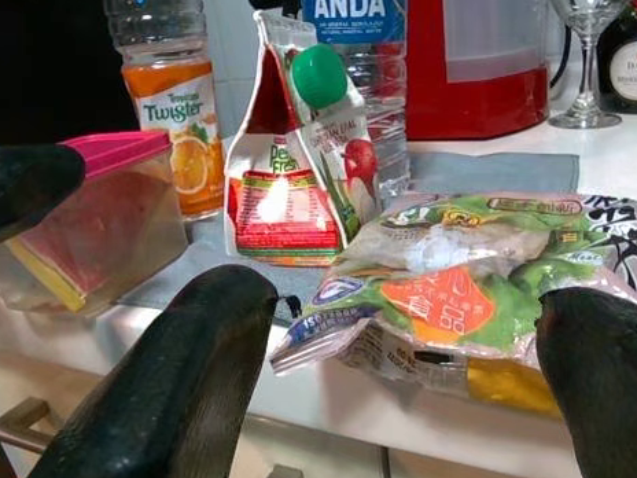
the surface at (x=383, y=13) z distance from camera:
29.6 cm
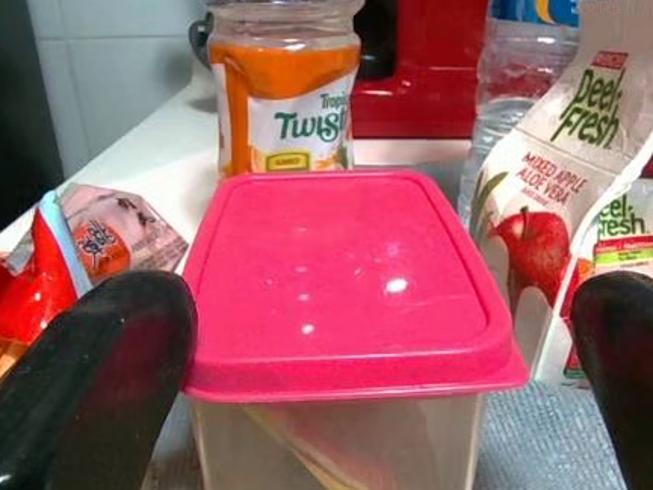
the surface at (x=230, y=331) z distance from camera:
11.3 cm
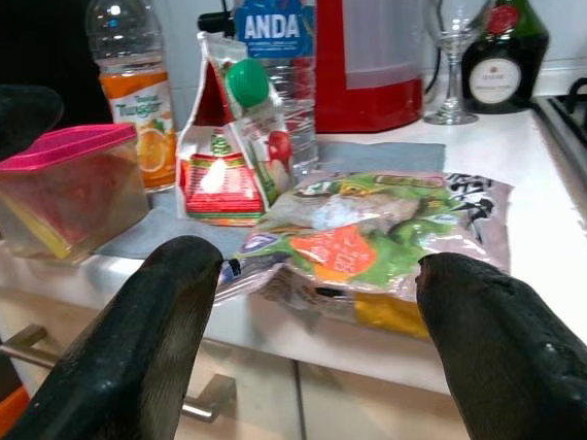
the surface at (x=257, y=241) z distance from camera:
17.6 cm
